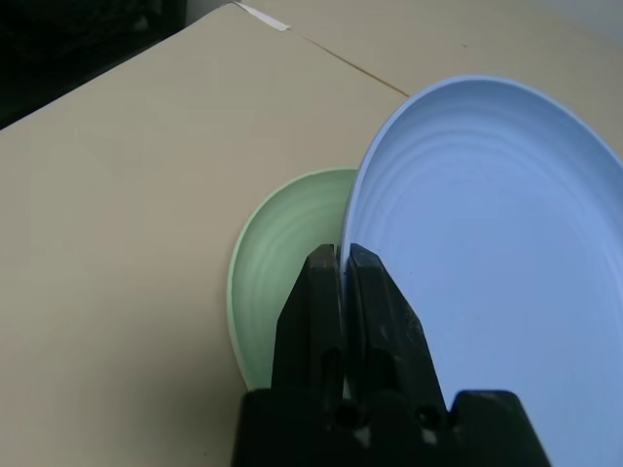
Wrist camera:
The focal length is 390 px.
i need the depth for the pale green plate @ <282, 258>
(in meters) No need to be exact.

The camera is 0.22 m from the pale green plate @ <282, 258>.

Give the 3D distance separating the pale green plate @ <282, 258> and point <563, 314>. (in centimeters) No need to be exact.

My estimate is 14 cm.

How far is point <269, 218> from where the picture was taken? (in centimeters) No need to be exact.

I'd say 22 cm.

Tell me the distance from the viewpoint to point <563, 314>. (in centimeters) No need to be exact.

Roughly 17 cm.

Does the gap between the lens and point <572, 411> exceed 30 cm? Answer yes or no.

No.

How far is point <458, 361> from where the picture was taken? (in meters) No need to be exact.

I'd estimate 0.15 m.

